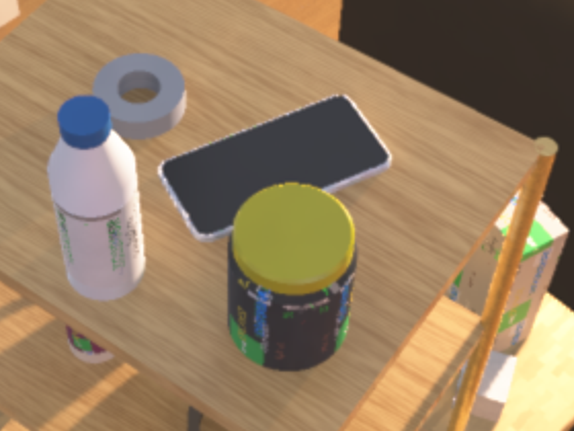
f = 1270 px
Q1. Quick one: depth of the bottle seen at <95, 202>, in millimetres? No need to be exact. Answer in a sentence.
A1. The photo places the bottle seen at <95, 202> at a depth of 743 millimetres.

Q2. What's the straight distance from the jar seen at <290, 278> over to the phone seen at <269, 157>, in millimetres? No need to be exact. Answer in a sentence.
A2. Measured in 3D, the distance from the jar seen at <290, 278> to the phone seen at <269, 157> is 190 millimetres.

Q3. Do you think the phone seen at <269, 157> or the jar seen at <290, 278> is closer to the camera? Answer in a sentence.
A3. Of the phone seen at <269, 157> and the jar seen at <290, 278>, the shallower in depth is the jar.

